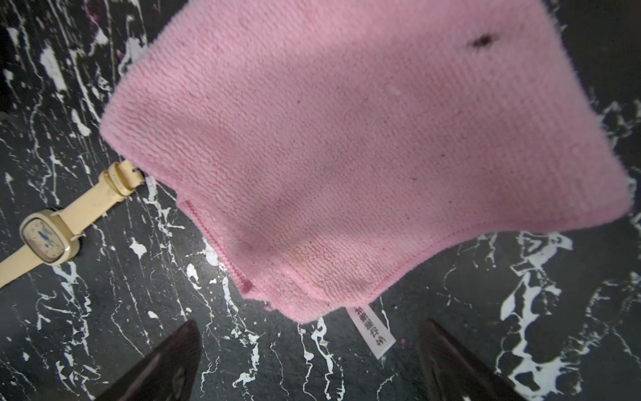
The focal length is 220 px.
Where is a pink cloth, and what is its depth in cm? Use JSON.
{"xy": [347, 138], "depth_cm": 10.1}
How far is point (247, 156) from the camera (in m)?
0.100
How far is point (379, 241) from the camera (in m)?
0.114
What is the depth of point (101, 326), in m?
0.178
